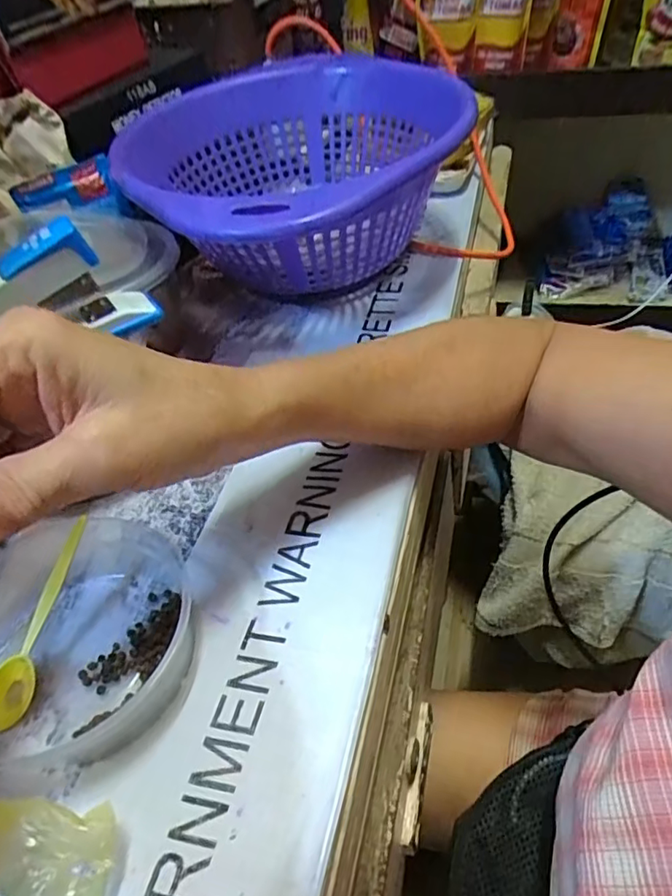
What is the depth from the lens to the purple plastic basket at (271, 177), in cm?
44.8
